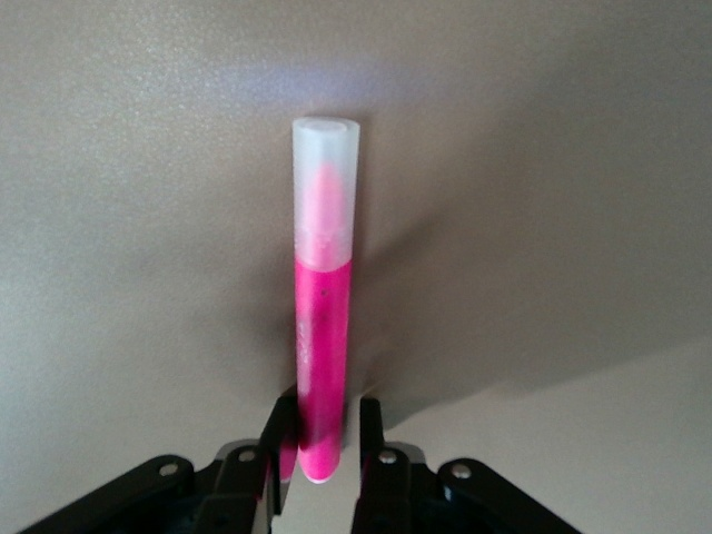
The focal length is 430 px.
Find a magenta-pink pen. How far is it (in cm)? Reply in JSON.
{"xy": [325, 141], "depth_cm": 10.1}
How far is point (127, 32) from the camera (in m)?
0.10
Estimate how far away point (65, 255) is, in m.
0.13
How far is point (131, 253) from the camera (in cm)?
12.7
